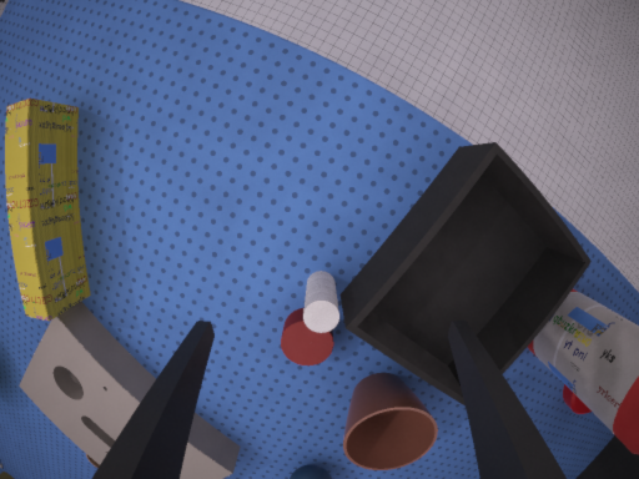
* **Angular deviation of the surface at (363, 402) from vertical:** 11°
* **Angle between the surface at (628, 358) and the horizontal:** 90°
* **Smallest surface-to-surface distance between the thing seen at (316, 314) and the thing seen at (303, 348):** 0.009 m
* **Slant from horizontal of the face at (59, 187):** 90°
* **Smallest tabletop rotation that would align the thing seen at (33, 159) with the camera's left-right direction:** 89°
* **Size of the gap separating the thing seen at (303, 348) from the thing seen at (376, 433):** 0.040 m
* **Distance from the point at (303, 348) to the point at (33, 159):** 0.234 m
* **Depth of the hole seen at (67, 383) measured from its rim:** 0.020 m
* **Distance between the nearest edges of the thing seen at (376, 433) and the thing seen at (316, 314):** 0.068 m
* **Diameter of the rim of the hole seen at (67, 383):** 0.037 m
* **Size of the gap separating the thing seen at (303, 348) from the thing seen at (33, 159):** 0.172 m
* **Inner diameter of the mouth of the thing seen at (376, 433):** 0.064 m
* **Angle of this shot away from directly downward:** 12°
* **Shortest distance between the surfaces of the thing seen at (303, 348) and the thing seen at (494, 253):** 0.018 m
